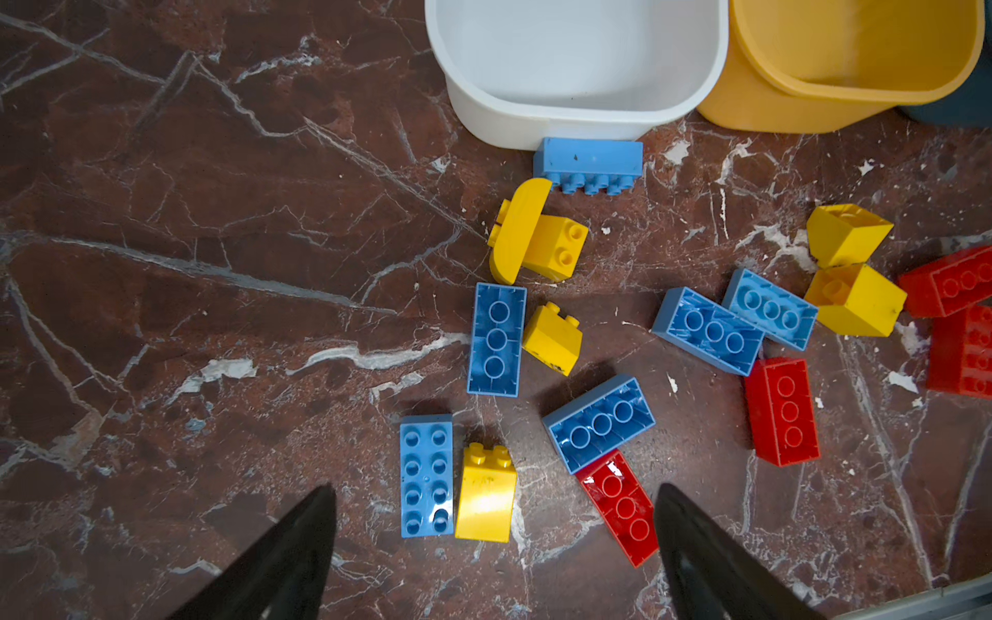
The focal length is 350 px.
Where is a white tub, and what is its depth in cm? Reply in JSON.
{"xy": [601, 70], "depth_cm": 24.9}
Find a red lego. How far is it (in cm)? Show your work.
Position in the image: (607, 479)
Edges: (604, 521), (646, 495)
Apparent span = √((646 - 604)² + (521 - 495)²) = 49 px
True span ≈ 3.2 cm
Depth = focal length × true span / apparent span = 350 × 3.2 / 49 = 22.9 cm
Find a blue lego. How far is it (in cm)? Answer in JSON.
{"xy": [594, 164], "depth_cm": 21.6}
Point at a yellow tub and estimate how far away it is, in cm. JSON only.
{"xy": [824, 61], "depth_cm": 26.5}
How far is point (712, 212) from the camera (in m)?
0.258
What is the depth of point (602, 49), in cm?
24.9
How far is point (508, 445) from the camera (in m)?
0.238
